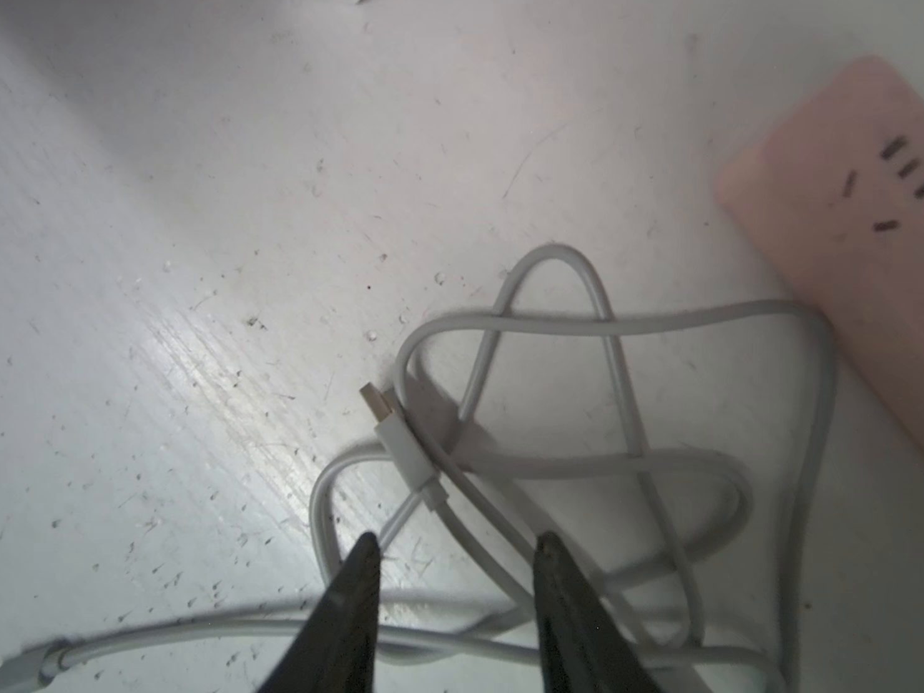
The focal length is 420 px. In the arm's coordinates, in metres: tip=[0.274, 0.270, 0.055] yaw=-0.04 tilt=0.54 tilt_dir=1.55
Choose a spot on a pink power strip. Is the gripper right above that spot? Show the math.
Pink power strip: pixel (863, 200)
Going straight down, the gripper lands at: (459, 490)
Gap right in the image ≈ 0.107 m
Gap up in the image ≈ 0.080 m
Image right, in the arm's axes = (cos(yaw), sin(yaw)) = (cos(-0.04), sin(-0.04)) = (0.999, -0.040)
Image up, in the arm's axes = (-sin(yaw), cos(yaw)) = (0.040, 0.999)
Move = gap right × image right + gap up × image up = 0.107 × (0.999, -0.040) + 0.080 × (0.040, 0.999) = (0.110, 0.076) m
Goal = tip + move = (0.274, 0.270) + (0.110, 0.076) = (0.384, 0.346) m
Length of the move = √(0.110² + 0.076²) = 0.134 m
Lined up (within 0.02 m)? 0.134 ≥ 0.02, so no
